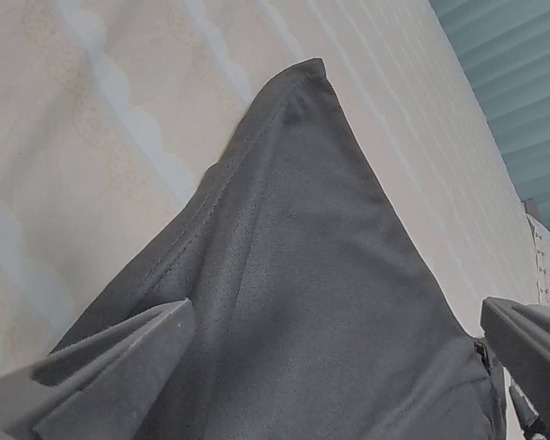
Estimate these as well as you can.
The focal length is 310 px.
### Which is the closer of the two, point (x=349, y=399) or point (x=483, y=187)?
Point (x=349, y=399)

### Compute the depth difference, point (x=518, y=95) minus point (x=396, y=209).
Approximately 81.8 centimeters

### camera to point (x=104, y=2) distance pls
Approximately 13.0 centimeters

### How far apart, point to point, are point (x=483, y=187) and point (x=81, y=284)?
Approximately 74.5 centimeters

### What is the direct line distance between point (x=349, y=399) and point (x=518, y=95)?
Approximately 157.0 centimeters

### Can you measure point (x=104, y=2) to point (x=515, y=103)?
Approximately 163.6 centimeters

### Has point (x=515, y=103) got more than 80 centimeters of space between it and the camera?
Yes

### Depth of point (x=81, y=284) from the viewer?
Approximately 11.7 centimeters

